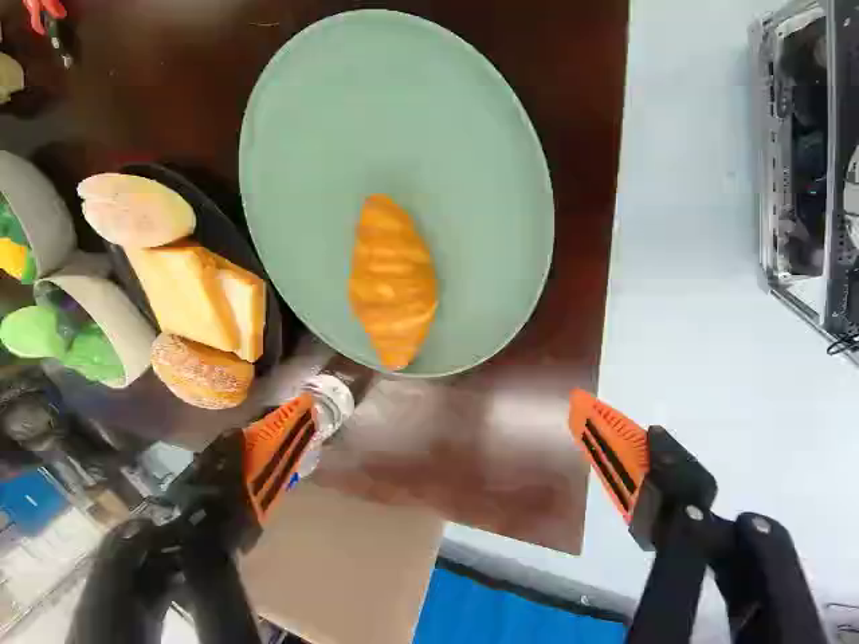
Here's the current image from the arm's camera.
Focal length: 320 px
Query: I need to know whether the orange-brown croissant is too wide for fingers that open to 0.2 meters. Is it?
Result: Nope
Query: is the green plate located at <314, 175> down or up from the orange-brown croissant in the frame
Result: Up
